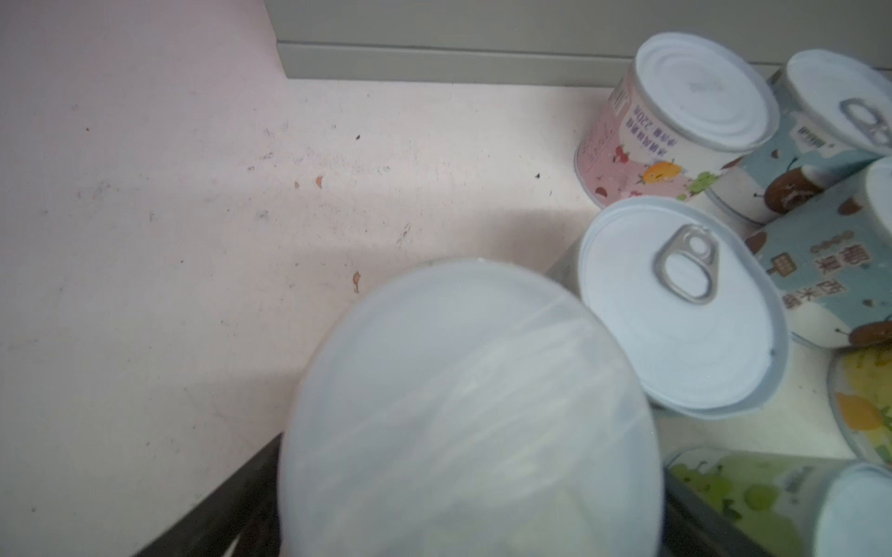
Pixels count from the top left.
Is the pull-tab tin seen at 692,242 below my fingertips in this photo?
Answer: No.
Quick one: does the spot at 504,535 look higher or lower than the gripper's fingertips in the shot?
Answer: Lower.
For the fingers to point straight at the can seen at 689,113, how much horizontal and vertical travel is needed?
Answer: 11.7 centimetres right, then 8.5 centimetres up.
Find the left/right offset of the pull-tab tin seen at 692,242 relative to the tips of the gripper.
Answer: 9.5 centimetres right.
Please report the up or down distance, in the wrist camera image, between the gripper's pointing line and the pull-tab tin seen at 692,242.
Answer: 4.4 centimetres up.
